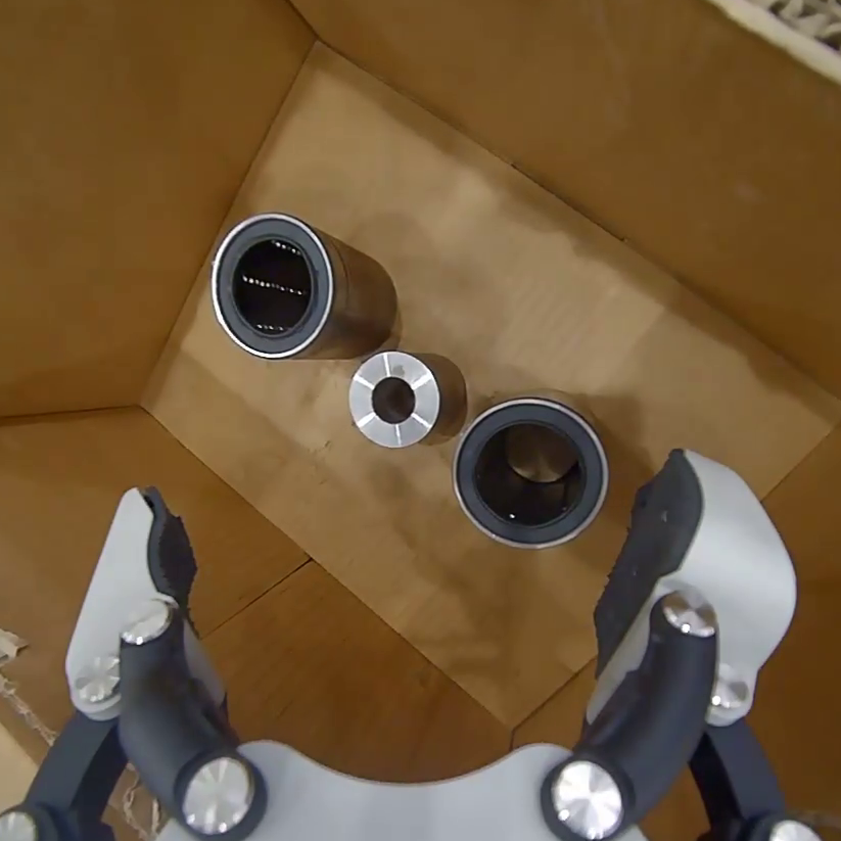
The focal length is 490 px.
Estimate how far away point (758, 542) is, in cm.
7.9
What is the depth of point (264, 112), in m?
0.228
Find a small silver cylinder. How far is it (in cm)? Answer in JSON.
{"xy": [403, 396], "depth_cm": 20.1}
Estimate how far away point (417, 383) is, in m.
0.187
